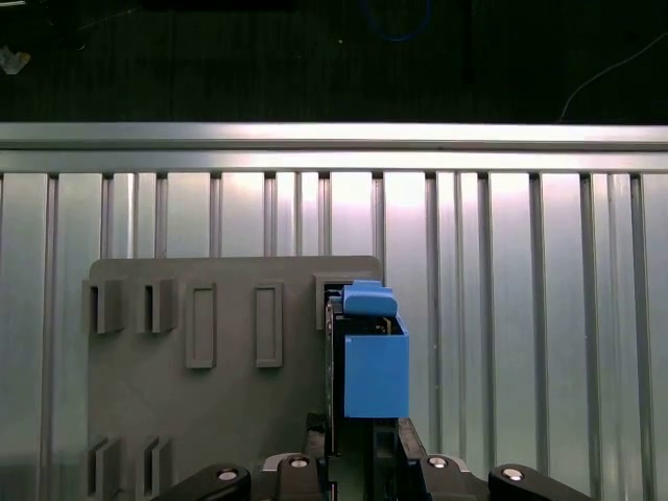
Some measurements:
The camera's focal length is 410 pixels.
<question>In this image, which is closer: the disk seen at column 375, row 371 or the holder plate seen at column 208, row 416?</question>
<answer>the disk</answer>
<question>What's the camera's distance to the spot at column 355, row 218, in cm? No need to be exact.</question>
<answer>~31 cm</answer>
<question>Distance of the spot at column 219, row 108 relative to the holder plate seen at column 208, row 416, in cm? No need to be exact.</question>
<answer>~103 cm</answer>
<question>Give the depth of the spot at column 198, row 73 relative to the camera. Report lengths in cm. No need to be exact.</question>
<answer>~115 cm</answer>
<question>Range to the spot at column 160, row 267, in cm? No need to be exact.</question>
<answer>~29 cm</answer>
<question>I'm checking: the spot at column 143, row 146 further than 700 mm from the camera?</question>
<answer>no</answer>
